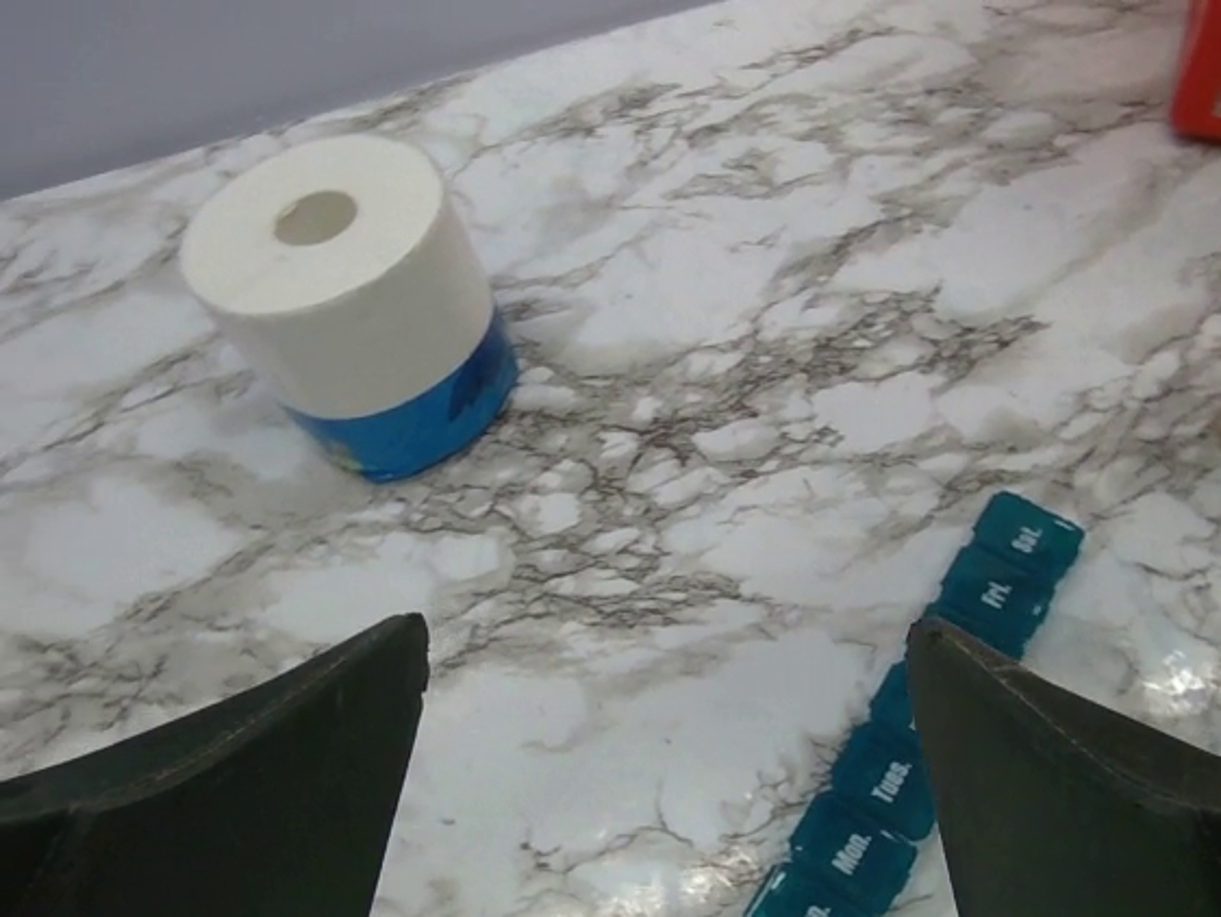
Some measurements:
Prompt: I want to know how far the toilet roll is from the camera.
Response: The toilet roll sits about 32.6 centimetres away.

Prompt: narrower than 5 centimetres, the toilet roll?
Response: nope

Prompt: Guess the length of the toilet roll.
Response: It's 14.6 centimetres long.

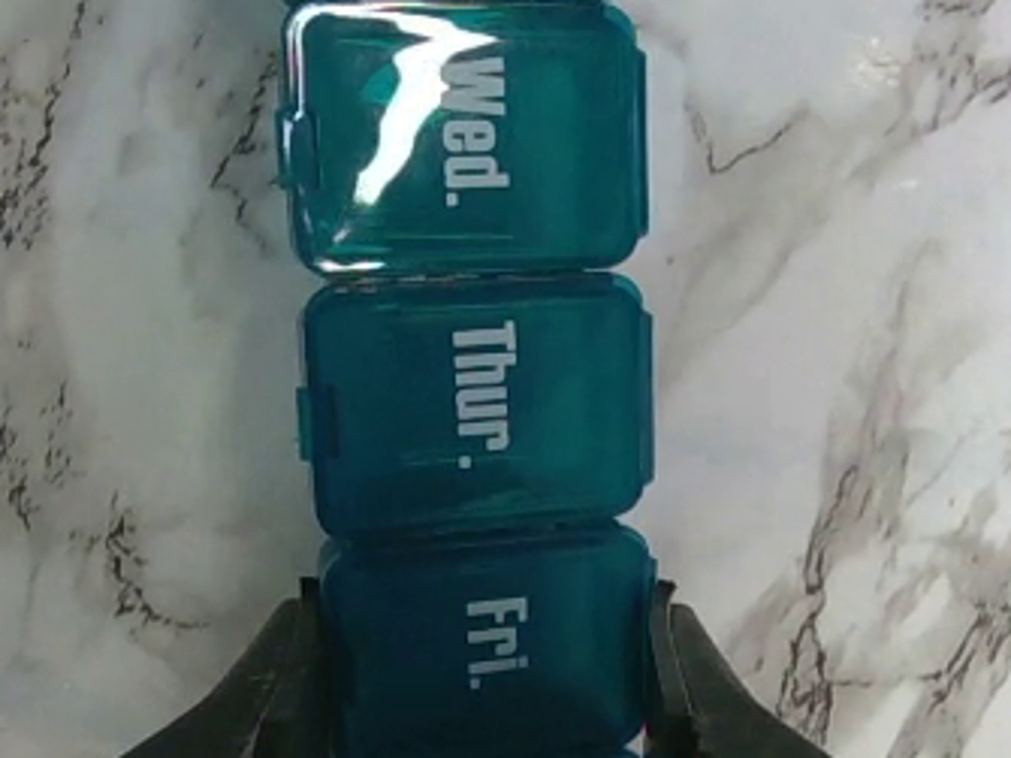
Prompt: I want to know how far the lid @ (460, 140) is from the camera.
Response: The lid @ (460, 140) sits about 12.4 centimetres away.

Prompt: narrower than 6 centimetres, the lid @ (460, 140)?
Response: yep

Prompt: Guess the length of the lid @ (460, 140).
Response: It's 3.9 centimetres long.

